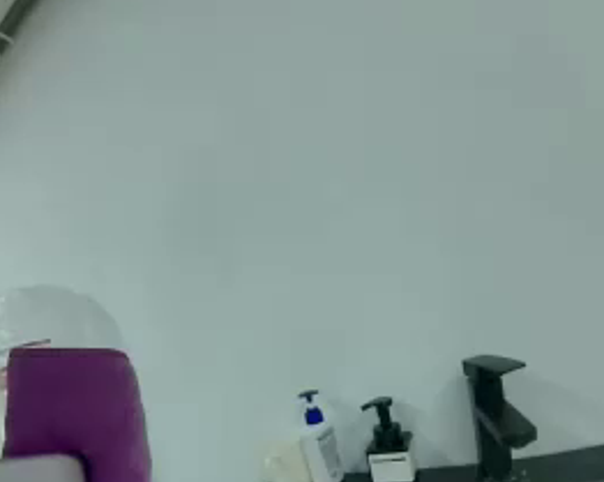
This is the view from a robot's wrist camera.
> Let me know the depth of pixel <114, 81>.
90.9 centimeters
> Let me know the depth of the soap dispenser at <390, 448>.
48.3 centimeters
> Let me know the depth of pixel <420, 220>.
56.7 centimeters
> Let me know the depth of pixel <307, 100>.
66.8 centimeters
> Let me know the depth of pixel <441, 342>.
52.8 centimeters
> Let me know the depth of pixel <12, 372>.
12.0 centimeters
